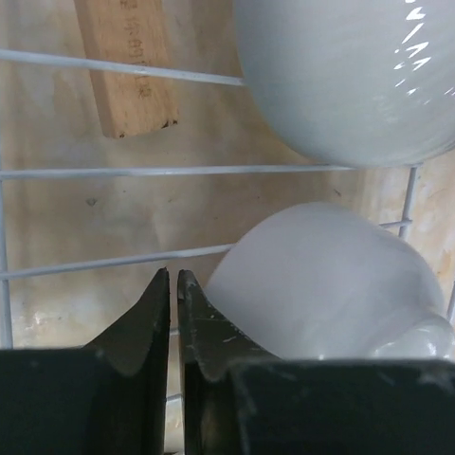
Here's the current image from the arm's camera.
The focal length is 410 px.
(1) How far would my fingertips travel in a straight line to get to the wooden block located at [131, 57]?
Solution: approximately 3.1 inches
(2) Am I, at my fingertips, closer than 0.9 inches to the dish rack located at [145, 172]? (Y/N)
Solution: N
